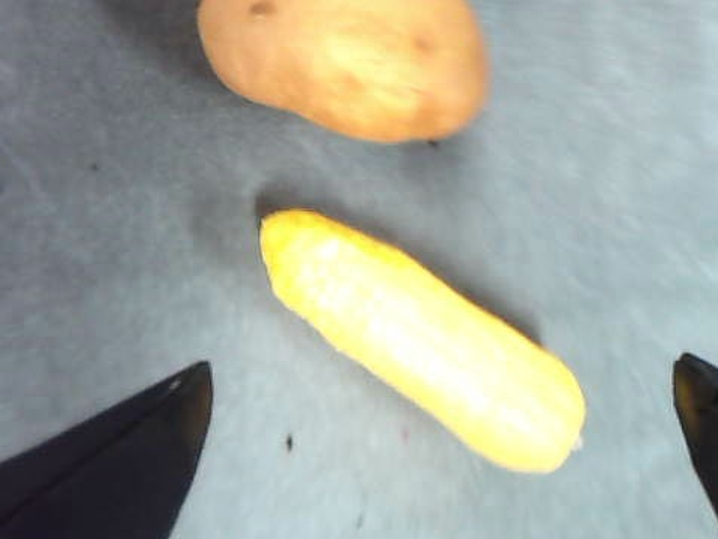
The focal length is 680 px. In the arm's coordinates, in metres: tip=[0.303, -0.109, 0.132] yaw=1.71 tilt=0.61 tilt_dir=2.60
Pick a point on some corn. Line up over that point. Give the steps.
Corn: pixel (421, 338)
Going straight down, the gripper lands at: (307, 350)
Gap right in the picture ≈ 0.028 m
Gap up in the picture ≈ 0.004 m
Picture right, in the arm's axes = (cos(yaw), sin(yaw)) = (cos(1.71), sin(1.71)) = (-0.139, 0.990)
Picture up, in the arm's axes = (-sin(yaw), cos(yaw)) = (-0.990, -0.139)
Move = gap right × picture right + gap up × picture up = 0.028 × (-0.139, 0.990) + 0.004 × (-0.990, -0.139) = (-0.008, 0.027) m
New position = tip + move = (0.303, -0.109) + (-0.008, 0.027) = (0.295, -0.082) m
Length of the move = √((-0.008)² + 0.027²) = 0.028 m
Lined up before the move (within 0.02 m)? 0.028 ≥ 0.02, so no
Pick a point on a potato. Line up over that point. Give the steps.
Potato: pixel (346, 33)
Going straight down, the gripper lands at: (307, 350)
Gap right in the picture ≈ -0.003 m
Gap up in the picture ≈ 0.094 m
Picture right, in the arm's axes = (cos(yaw), sin(yaw)) = (cos(1.71), sin(1.71)) = (-0.139, 0.990)
Picture up, in the arm's axes = (-sin(yaw), cos(yaw)) = (-0.990, -0.139)
Move = gap right × picture right + gap up × picture up = -0.003 × (-0.139, 0.990) + 0.094 × (-0.990, -0.139) = (-0.093, -0.016) m
New position = tip + move = (0.303, -0.109) + (-0.093, -0.016) = (0.210, -0.125) m
Length of the move = √((-0.093)² + (-0.016)²) = 0.094 m
Lined up before the move (within 0.02 m)? 0.094 ≥ 0.02, so no
